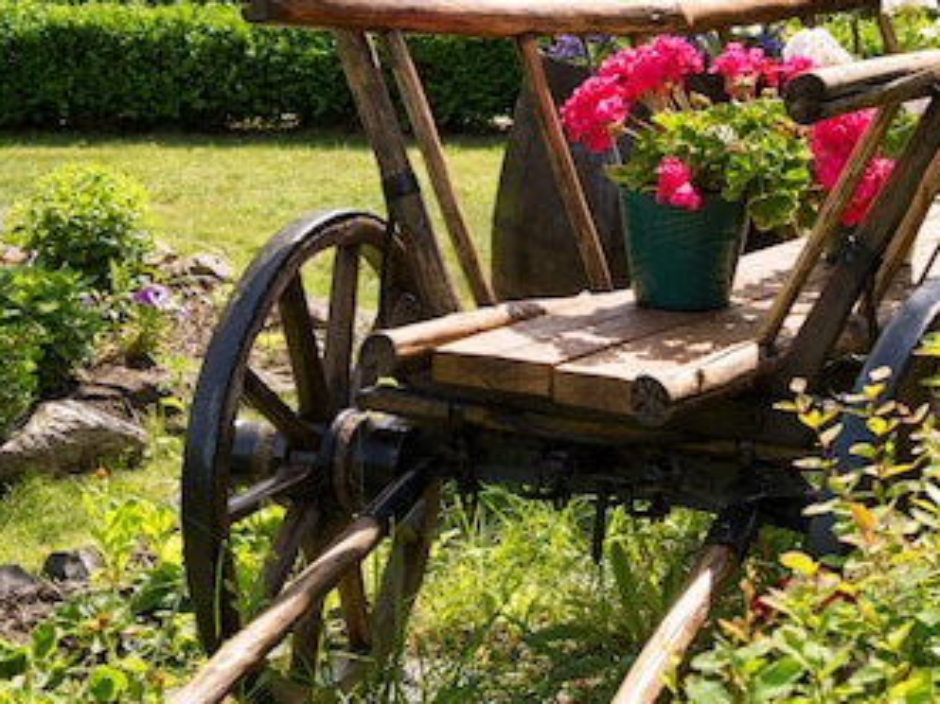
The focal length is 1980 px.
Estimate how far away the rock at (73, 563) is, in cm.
416.0
